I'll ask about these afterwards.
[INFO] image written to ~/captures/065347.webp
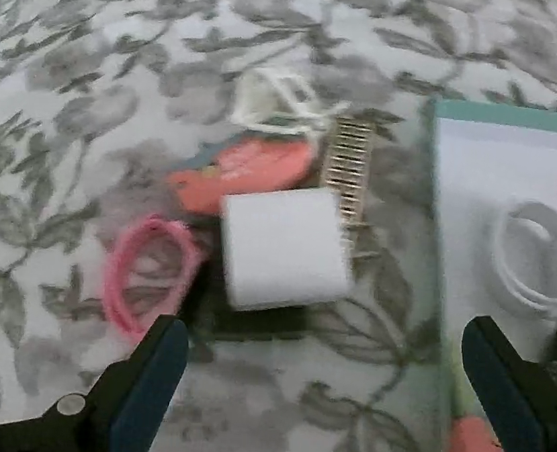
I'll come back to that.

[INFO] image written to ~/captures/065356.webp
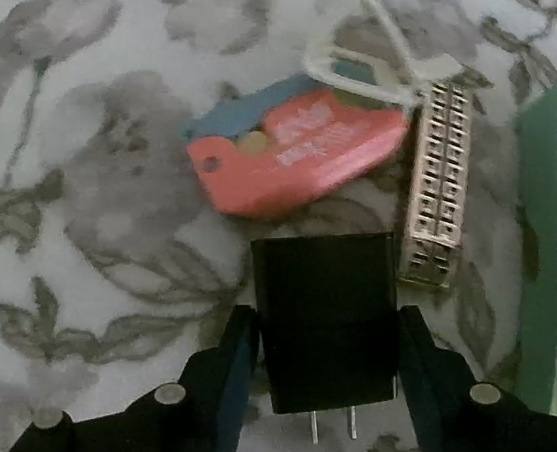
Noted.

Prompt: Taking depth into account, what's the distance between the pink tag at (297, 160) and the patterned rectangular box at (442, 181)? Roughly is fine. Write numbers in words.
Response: Two inches.

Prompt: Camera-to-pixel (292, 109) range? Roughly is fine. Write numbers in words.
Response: Five inches.

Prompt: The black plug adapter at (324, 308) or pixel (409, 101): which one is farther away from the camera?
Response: Pixel (409, 101).

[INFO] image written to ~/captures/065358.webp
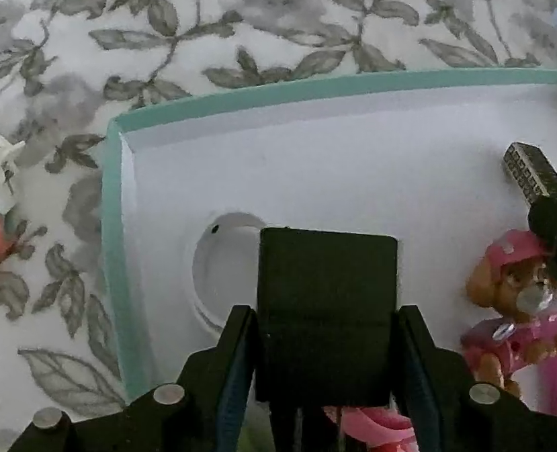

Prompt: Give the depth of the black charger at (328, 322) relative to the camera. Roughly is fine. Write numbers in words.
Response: Four inches.

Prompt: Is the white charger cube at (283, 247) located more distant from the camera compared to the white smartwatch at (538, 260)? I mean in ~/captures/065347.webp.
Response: No.

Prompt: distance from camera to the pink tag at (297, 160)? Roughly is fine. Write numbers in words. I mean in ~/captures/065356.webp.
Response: Five inches.

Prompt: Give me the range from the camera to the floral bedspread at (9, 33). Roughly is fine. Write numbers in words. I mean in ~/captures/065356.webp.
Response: Six inches.

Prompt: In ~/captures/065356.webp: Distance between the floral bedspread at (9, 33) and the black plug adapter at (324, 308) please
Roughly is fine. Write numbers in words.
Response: Seven inches.

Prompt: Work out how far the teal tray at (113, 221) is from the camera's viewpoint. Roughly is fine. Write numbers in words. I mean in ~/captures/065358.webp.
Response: Six inches.

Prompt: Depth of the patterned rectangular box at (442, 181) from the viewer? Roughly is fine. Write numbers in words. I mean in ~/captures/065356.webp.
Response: Five inches.

